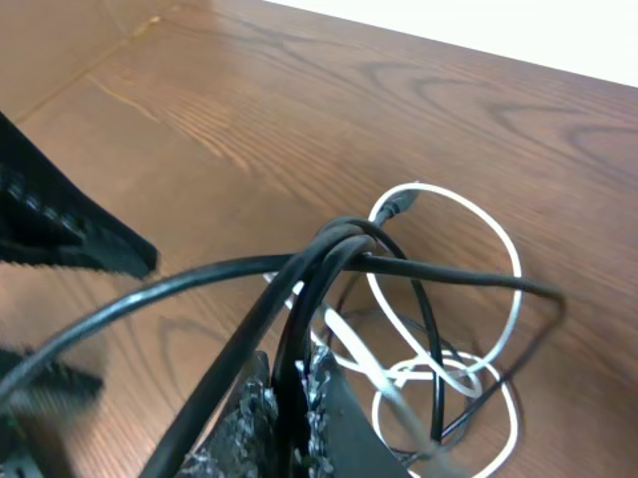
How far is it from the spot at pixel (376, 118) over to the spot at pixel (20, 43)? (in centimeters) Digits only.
65.7
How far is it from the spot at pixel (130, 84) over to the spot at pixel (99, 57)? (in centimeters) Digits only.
15.7
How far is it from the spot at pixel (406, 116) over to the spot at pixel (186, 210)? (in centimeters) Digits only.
31.8
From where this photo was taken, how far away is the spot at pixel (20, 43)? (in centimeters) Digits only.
72.4
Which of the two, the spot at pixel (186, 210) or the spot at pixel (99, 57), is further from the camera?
spot at pixel (99, 57)
